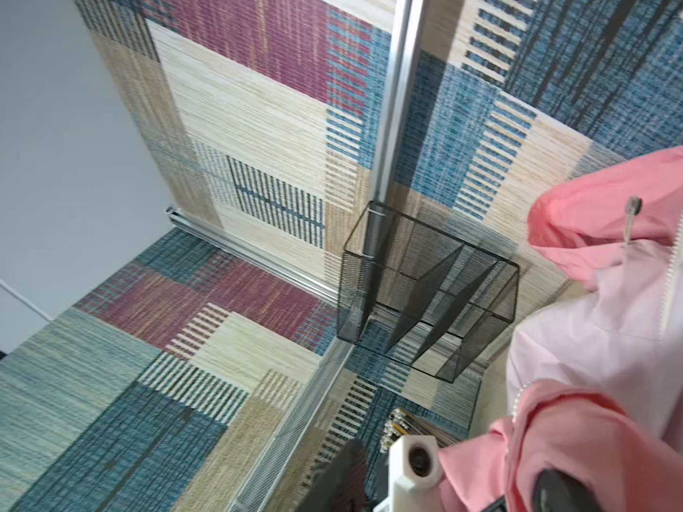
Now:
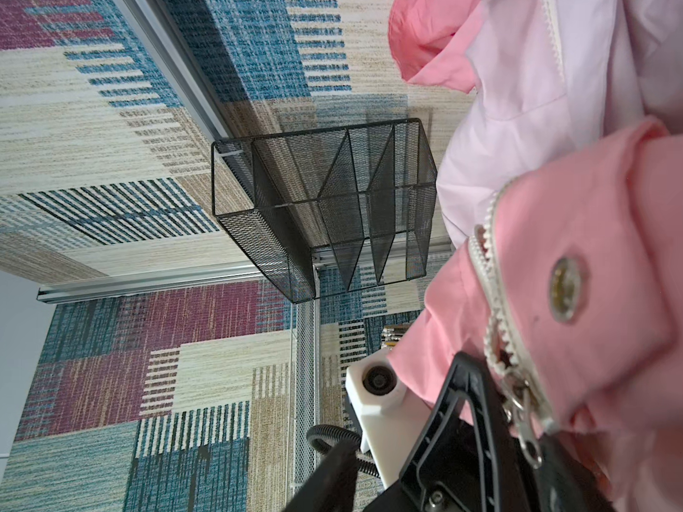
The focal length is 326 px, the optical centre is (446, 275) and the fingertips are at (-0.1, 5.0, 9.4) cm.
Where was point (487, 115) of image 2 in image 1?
[590, 317]
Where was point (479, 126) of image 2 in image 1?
[579, 317]
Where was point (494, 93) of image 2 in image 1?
[604, 309]
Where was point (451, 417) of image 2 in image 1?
out of view
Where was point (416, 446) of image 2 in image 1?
out of view
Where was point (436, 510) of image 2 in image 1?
out of view
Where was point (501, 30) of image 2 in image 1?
[628, 275]
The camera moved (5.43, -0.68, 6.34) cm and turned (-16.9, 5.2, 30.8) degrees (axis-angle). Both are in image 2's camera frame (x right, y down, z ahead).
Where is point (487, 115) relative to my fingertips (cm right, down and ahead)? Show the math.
Match in image 1: (590, 317)
Lens distortion: small
With the camera's turn undone = (590, 317) rotated by (16.9, -5.2, -30.8) degrees = (537, 152)
Parallax in x = 537 − 487 = 50 px
Pixels from centre = 537 − 446 = 91 px
Depth = (focal length × move right − pixels from centre × move ahead) ÷ parallax = (326 × 5.43 − 91 × 6.34) ÷ 50 = (1770.18 − 576.94) ÷ 50 = 1193.24 ÷ 50 = 23.9 cm
Right of the camera ≈ 3.0 cm
Down from the camera ≈ -10.9 cm
Offset = (right, down, depth) − fingertips = (3.0, -10.9, 23.9) − (-0.1, 5.0, 9.4) = (3.1, -15.9, 14.5) cm
Would the fingertips close on that exact spot? no
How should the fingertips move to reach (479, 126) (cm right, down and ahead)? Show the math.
Match in image 1: (579, 317)
Lens distortion: small
With the camera's turn undone = (579, 317) rotated by (16.9, -5.2, -30.8) degrees = (528, 158)
Parallax in x = 528 − 479 = 49 px
Pixels from centre = 528 − 446 = 82 px
Depth = (focal length × move right − pixels from centre × move ahead) ÷ parallax = (326 × 5.43 − 82 × 6.34) ÷ 49 = (1770.18 − 519.88) ÷ 49 = 1250.3 ÷ 49 = 25.5 cm
Right of the camera ≈ 2.6 cm
Down from the camera ≈ -10.9 cm
Offset = (right, down, depth) − fingertips = (2.6, -10.9, 25.5) − (-0.1, 5.0, 9.4) = (2.7, -15.9, 16.1) cm
Would the fingertips close on that exact spot? no
